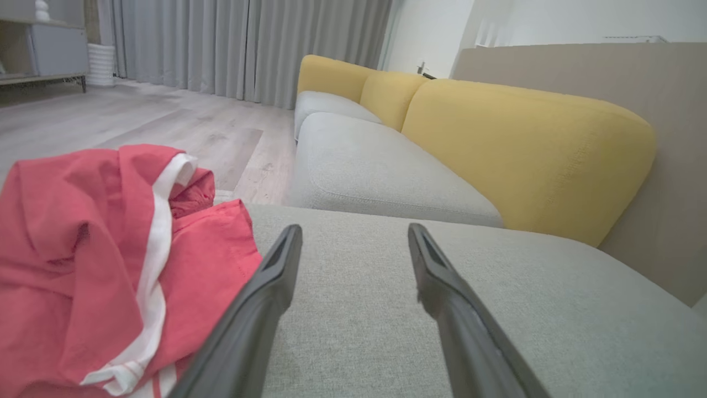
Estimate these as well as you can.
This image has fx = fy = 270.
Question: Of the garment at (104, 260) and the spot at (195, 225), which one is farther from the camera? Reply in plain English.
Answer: The spot at (195, 225) is the more distant one.

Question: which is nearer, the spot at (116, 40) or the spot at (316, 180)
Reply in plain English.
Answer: The spot at (316, 180), it seems.

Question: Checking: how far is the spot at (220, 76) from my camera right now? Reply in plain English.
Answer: It's about 309.2 cm away.

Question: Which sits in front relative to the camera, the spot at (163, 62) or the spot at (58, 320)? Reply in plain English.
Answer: The spot at (58, 320) is the nearer one.

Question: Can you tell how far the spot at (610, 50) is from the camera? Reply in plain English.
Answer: Close to 85.6 cm.

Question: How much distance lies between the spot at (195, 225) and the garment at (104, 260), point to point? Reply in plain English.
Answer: Somewhere around 6.0 cm.

